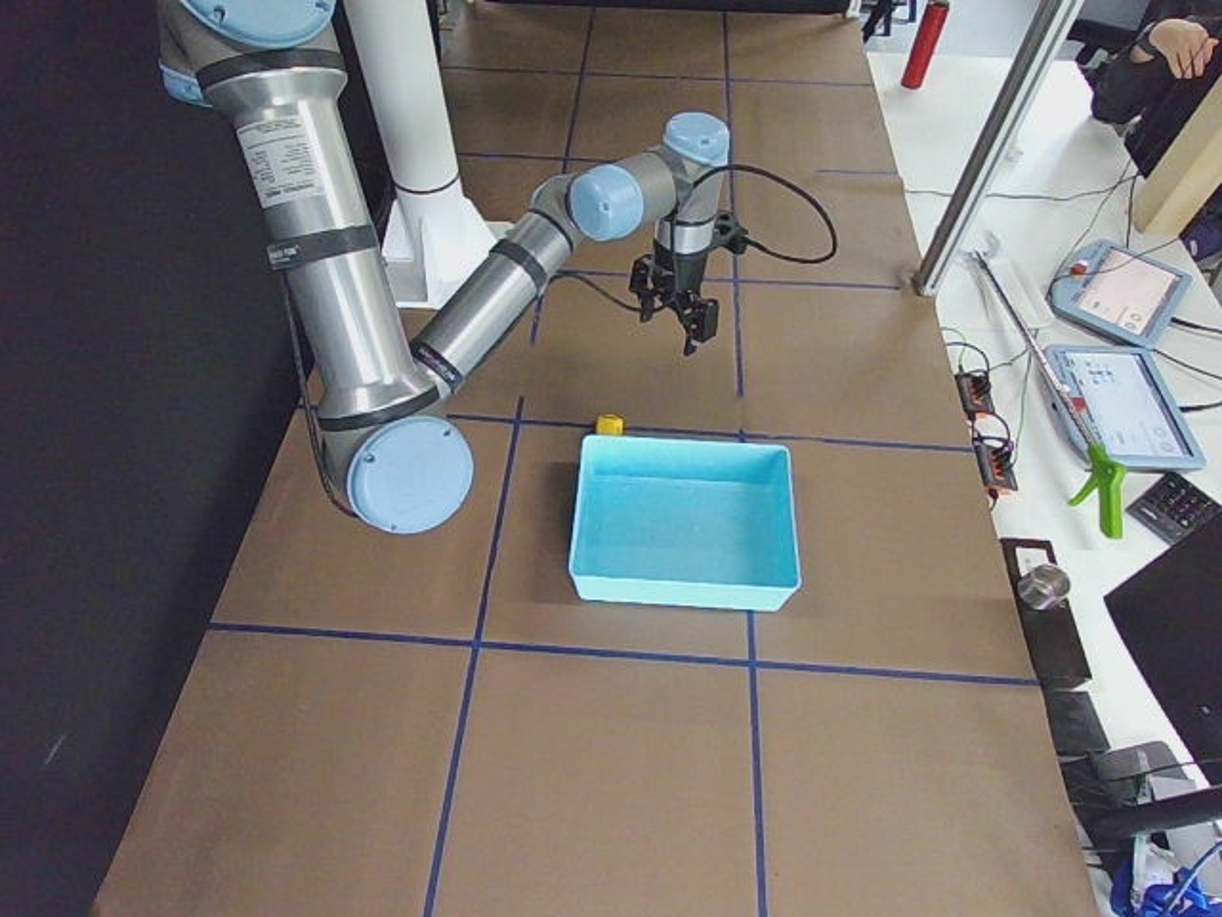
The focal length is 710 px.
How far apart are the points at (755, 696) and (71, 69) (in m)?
1.13
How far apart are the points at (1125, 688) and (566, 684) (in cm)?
86.3
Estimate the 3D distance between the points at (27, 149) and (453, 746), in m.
0.84
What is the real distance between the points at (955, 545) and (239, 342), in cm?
124.5
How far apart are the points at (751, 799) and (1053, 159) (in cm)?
187.5
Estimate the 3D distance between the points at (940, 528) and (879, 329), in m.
0.45
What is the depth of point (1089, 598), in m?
1.16
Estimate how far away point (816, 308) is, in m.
1.43
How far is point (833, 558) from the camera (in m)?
1.10
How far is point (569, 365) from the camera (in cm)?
133.3
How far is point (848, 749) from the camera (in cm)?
94.0
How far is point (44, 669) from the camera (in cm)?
84.7
